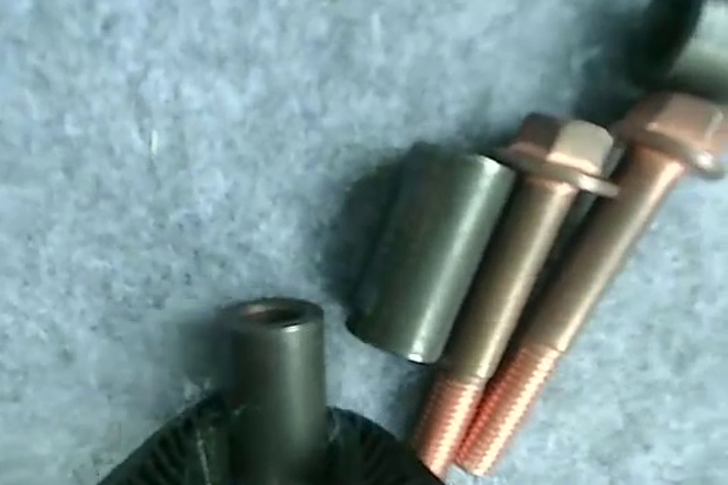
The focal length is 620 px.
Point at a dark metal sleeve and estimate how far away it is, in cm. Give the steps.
Pixel: (275, 382)
Endpoints: (231, 407), (326, 404)
Size in pixels = √((326 - 231)² + (407 - 404)²) = 95 px
True size ≈ 1.6 cm
Depth = focal length · true size / size in pixels = 620 · 1.6 / 95 = 10.4 cm
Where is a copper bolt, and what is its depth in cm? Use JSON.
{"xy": [670, 130], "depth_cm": 9.5}
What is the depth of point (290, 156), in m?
0.107
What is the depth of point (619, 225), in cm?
10.3
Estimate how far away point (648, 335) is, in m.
0.120
